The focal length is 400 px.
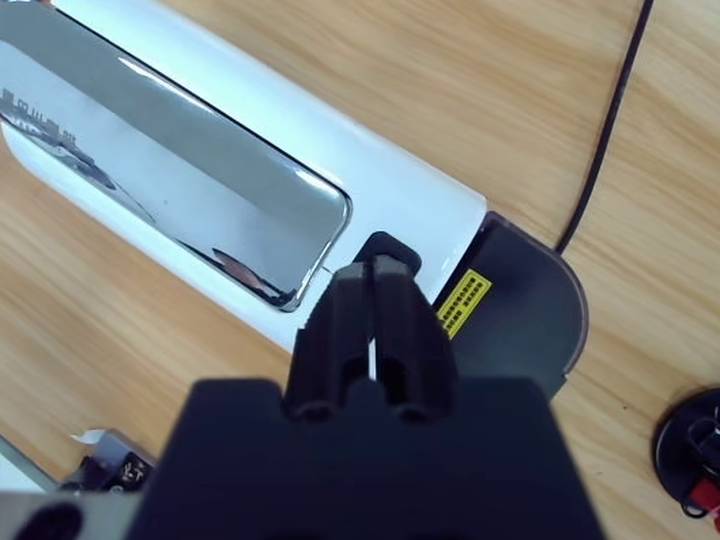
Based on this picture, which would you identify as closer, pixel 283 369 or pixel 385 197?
pixel 385 197

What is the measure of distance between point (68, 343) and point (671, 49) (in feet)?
2.05

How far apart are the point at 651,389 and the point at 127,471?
49.5 centimetres

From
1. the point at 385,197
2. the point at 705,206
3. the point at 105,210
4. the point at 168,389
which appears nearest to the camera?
the point at 385,197

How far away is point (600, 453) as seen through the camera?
344mm

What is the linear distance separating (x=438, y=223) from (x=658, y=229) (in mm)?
278

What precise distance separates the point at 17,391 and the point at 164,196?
18.56 inches

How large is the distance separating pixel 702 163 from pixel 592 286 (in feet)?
0.41

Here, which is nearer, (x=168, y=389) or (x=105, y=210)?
(x=105, y=210)

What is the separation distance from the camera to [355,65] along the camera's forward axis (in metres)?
0.36

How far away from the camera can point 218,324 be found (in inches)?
15.86

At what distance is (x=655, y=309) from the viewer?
0.33 metres

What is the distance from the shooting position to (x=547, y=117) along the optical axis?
332 millimetres

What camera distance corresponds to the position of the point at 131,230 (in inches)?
6.70

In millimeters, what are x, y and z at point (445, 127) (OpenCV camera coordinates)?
(73, -122, 348)

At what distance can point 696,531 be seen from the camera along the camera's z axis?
0.33m

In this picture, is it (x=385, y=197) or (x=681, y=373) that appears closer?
(x=385, y=197)

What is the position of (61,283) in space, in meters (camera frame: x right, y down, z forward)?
(-0.318, 0.015, 0.433)

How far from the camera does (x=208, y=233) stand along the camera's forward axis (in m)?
0.15

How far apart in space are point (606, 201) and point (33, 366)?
603 mm

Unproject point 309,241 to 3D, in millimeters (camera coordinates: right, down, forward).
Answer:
(-18, -10, 144)

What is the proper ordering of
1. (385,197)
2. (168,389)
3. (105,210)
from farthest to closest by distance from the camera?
(168,389) → (105,210) → (385,197)

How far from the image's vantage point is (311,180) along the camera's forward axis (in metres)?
0.15
